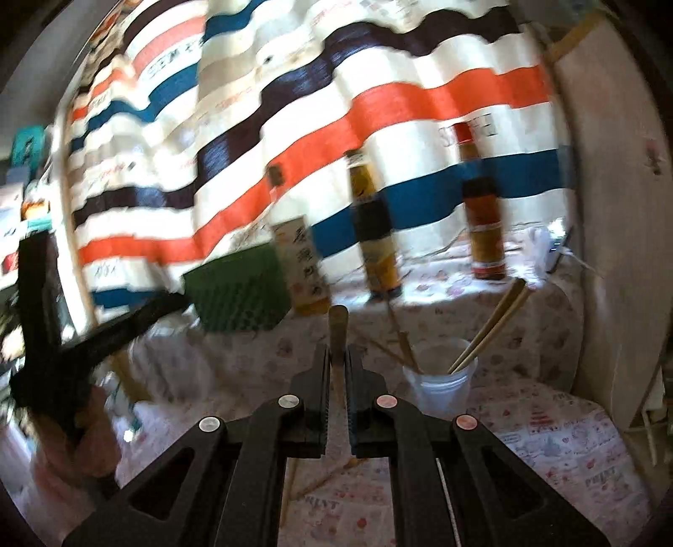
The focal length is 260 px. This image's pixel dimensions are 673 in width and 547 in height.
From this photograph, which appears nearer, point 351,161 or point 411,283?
point 351,161

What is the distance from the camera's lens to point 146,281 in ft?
1.679

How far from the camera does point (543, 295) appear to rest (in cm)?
29.9

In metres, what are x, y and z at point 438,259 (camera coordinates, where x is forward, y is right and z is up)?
(0.459, 0.191, 0.046)

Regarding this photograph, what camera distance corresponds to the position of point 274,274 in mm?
448

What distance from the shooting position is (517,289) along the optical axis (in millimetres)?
220

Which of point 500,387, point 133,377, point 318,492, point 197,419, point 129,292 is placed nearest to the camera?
point 318,492

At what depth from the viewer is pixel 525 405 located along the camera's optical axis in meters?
0.269

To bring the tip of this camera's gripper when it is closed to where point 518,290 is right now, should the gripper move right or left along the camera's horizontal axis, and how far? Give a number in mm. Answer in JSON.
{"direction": "right", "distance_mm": 188}

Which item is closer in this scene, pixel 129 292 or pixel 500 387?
pixel 500 387

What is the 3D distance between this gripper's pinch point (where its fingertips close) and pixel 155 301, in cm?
15.3

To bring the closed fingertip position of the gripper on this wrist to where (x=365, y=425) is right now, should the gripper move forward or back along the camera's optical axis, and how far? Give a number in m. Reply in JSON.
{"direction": "back", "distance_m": 0.060}

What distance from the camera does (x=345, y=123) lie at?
0.360 m

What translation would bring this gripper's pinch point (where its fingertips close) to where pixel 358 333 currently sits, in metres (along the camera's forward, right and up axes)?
(0.275, 0.033, -0.042)

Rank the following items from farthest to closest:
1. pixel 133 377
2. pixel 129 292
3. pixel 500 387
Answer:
1. pixel 133 377
2. pixel 129 292
3. pixel 500 387

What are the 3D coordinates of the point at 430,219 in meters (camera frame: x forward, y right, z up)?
(0.327, 0.128, 0.087)

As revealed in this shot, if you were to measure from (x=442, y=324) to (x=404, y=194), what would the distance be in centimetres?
19.8

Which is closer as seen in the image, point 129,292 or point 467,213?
point 467,213

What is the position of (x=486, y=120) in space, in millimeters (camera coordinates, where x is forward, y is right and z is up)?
(273, 218, 237)

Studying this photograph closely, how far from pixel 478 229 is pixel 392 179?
15.6 cm

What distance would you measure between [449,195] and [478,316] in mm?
185

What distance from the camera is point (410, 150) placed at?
0.981 ft

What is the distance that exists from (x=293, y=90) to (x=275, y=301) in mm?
370

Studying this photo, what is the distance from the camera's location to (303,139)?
1.232ft

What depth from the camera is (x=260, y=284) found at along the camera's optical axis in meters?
0.407

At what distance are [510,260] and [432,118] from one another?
0.283m

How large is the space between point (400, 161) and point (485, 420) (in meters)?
0.372
